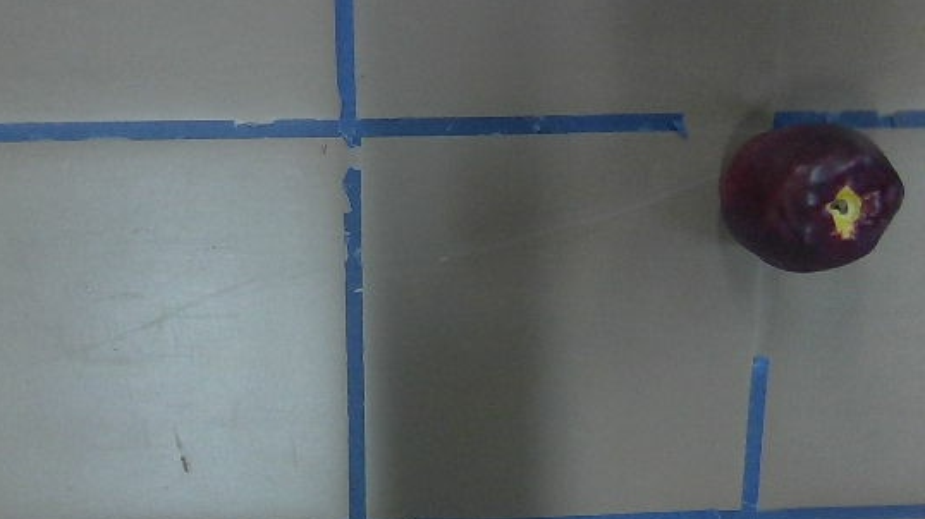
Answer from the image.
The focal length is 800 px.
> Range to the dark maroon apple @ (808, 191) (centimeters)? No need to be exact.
The depth is 38 cm.
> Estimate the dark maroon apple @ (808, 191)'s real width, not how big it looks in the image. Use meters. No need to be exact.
I'd put it at 0.08 m.
